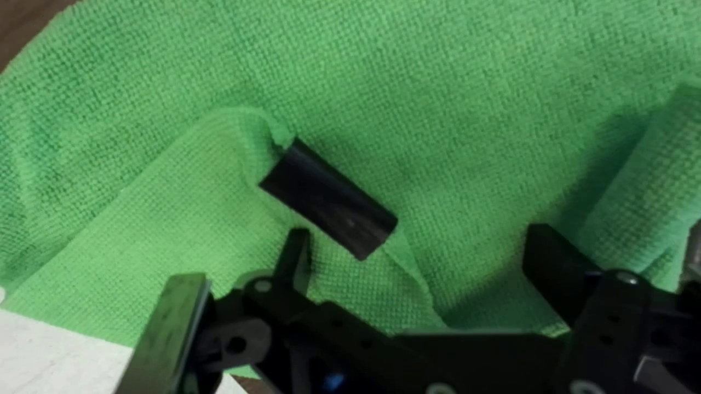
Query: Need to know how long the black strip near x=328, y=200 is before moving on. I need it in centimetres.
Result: 4.8 centimetres
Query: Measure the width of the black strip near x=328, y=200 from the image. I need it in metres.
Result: 0.020 metres
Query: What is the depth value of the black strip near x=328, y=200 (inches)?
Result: 5.7 inches
